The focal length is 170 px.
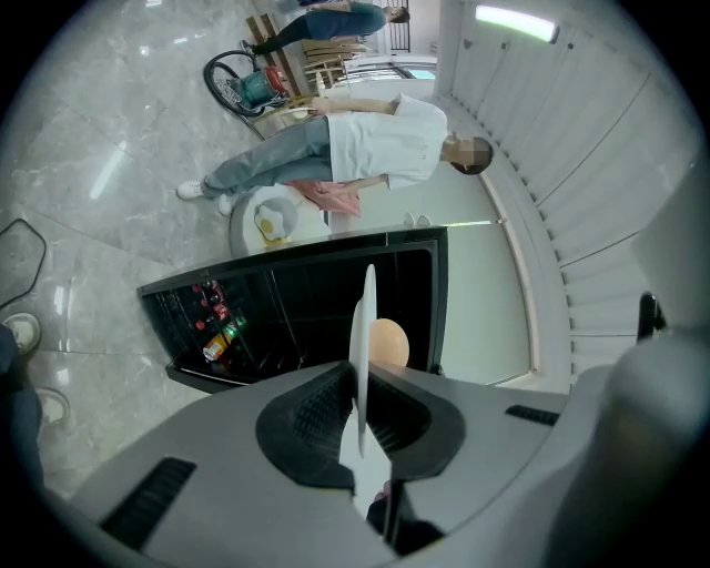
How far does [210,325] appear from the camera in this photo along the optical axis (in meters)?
0.496

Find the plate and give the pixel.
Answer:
(363, 323)

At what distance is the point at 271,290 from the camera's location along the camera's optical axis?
1.994 ft

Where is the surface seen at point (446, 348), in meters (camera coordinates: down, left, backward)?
(0.636, -0.870, -1.385)

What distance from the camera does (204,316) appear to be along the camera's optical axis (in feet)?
1.584

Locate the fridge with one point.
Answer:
[290, 306]

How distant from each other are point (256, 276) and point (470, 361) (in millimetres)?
1822

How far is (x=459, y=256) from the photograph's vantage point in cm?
154.3

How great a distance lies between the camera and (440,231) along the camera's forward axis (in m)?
0.245

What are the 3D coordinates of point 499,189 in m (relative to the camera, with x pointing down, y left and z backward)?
(-1.089, -1.734, -1.459)

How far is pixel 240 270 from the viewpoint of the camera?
0.954ft

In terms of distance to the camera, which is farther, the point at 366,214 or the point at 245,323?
the point at 366,214

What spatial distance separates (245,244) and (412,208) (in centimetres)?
167.3

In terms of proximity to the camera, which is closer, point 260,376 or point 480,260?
point 260,376

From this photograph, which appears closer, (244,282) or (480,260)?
(244,282)

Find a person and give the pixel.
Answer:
(332, 154)

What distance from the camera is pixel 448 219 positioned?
1.646 metres

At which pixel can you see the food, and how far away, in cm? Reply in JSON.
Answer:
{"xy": [388, 342], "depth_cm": 12.2}

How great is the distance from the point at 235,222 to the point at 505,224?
254.6cm

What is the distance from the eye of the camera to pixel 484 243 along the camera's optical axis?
59.72 inches

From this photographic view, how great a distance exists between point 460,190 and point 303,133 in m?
1.978
